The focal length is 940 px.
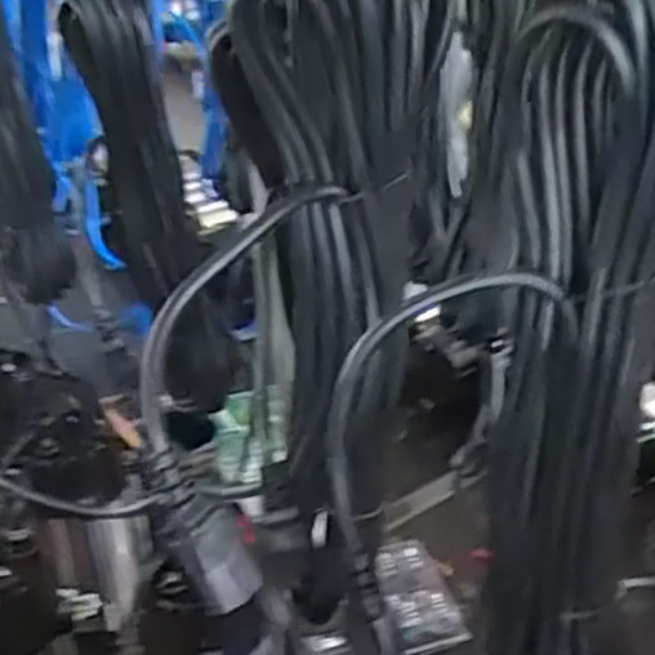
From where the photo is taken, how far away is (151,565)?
27.44 inches

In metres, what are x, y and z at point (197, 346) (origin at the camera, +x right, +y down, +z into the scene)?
(-0.098, 0.014, 0.729)

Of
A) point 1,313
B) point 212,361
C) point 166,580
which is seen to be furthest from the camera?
point 1,313

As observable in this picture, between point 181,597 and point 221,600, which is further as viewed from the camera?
point 181,597

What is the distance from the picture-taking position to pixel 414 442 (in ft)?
3.966

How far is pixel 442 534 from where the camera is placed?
3.713ft

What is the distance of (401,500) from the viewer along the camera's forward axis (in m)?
1.151

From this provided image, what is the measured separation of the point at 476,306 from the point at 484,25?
0.522 m

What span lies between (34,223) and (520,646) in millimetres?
769

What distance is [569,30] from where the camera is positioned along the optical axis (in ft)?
1.045

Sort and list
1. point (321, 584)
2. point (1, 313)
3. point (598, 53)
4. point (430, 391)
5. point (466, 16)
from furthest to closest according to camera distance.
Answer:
point (1, 313) → point (430, 391) → point (321, 584) → point (466, 16) → point (598, 53)

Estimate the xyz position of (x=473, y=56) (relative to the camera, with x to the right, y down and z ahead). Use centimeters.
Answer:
(6.2, -11.5, 39.3)

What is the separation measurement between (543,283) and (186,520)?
160 millimetres

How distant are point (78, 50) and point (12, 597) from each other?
387 millimetres

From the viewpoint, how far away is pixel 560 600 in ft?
1.400

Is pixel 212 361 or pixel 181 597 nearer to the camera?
pixel 181 597

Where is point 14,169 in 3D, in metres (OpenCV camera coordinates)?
(-0.321, -0.163, 0.987)

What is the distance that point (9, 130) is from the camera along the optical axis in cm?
94.3

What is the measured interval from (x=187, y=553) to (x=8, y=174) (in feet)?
2.441

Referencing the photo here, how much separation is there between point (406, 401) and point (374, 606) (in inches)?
34.89

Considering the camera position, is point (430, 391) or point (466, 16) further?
point (430, 391)

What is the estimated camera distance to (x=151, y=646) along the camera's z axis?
2.189 ft

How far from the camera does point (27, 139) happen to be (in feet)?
3.084
